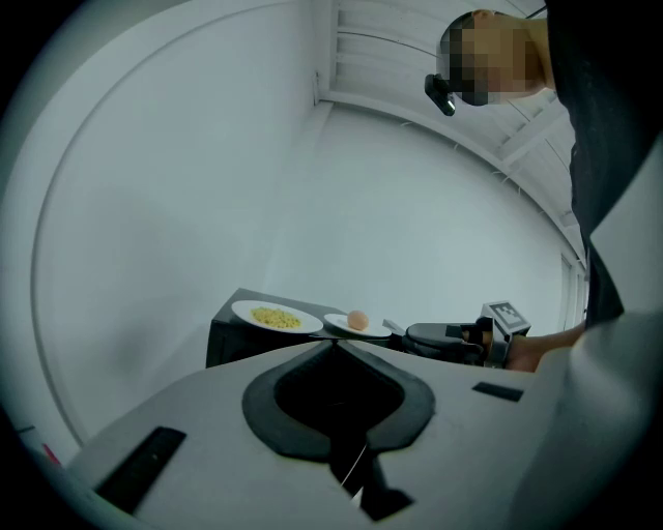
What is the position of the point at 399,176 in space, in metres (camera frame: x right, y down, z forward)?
(0.513, -0.684, 1.066)

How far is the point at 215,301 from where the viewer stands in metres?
0.65

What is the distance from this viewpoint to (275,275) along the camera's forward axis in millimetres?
949

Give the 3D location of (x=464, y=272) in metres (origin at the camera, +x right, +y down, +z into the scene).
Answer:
(1.030, 0.067, 1.013)

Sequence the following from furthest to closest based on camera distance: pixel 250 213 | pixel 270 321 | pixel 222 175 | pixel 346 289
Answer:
pixel 346 289
pixel 250 213
pixel 222 175
pixel 270 321

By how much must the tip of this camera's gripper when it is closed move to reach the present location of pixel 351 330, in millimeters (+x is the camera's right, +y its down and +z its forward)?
(26, 70, 165)

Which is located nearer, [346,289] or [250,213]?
[250,213]

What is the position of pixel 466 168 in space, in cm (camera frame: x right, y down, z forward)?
(133.4, -96.4, 112.8)

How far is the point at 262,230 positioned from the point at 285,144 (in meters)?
0.63

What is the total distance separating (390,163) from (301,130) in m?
0.77

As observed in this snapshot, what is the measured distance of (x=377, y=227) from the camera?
3.323 ft

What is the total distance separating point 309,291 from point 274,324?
75.8 centimetres

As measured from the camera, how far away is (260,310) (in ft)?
0.78

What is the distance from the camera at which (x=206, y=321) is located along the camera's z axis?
1.965 ft

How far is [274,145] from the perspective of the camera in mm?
782

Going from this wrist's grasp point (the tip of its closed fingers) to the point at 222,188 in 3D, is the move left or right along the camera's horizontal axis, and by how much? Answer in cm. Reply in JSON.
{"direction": "left", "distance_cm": 47.4}

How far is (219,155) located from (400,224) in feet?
3.56

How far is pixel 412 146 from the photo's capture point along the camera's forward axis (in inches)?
43.77

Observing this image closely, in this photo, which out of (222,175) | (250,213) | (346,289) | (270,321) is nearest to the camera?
(270,321)

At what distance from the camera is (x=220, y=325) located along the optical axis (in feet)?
0.53

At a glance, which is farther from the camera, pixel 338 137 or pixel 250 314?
pixel 338 137

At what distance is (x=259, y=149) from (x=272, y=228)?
18.41 inches

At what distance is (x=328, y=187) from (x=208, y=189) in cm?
75.8

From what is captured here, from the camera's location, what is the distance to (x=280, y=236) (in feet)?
3.20

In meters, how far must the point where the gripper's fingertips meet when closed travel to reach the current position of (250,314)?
0.17

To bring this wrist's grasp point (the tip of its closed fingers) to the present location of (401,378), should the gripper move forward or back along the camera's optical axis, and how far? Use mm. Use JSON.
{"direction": "back", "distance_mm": 52}
